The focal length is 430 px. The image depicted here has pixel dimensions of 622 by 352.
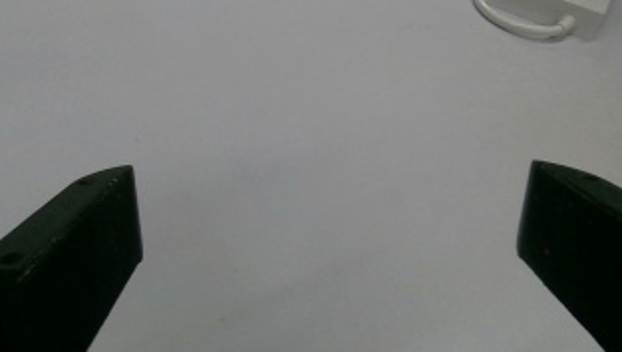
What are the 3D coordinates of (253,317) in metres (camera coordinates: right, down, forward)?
(-0.021, 0.052, 0.160)

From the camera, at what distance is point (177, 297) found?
0.160 m

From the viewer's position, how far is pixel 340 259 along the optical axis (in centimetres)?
18.2

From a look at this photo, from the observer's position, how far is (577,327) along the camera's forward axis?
0.582ft

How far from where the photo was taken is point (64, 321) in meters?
0.066

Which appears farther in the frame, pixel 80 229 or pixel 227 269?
pixel 227 269

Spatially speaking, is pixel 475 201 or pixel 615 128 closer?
pixel 475 201

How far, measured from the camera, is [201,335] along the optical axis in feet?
0.500

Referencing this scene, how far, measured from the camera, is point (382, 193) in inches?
8.23

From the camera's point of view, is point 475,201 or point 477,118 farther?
point 477,118

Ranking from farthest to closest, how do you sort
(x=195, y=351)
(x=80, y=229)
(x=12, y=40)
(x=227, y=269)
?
(x=12, y=40) > (x=227, y=269) > (x=195, y=351) > (x=80, y=229)

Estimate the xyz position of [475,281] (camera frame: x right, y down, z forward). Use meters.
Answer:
(0.068, 0.043, 0.185)

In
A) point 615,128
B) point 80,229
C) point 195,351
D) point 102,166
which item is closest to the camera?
point 80,229

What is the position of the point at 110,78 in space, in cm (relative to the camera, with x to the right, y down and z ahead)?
(-11.5, -5.6, 23.7)

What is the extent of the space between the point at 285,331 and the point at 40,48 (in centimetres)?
22.1

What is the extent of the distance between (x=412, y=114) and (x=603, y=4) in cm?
21.9

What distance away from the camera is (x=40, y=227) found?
6.6 cm

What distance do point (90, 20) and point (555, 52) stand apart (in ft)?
1.100

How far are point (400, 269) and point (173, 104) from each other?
0.144 metres

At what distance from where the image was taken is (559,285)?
0.092 meters

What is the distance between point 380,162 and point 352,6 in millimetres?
169

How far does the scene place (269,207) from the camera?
0.635 ft
